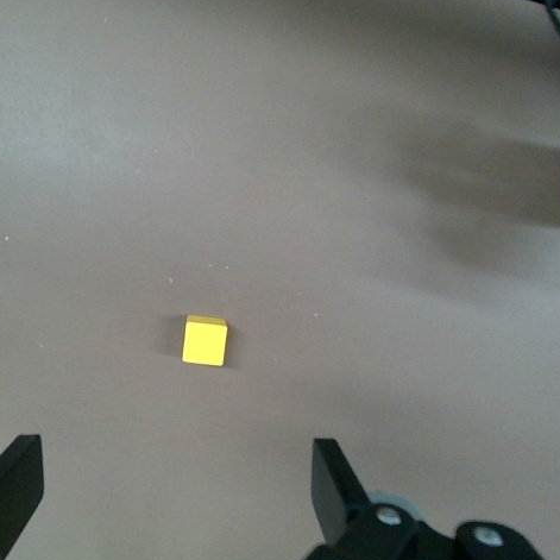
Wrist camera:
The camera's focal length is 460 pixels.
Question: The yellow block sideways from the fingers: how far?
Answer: 0.2 in right

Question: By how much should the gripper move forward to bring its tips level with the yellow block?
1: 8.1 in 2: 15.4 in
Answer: 2

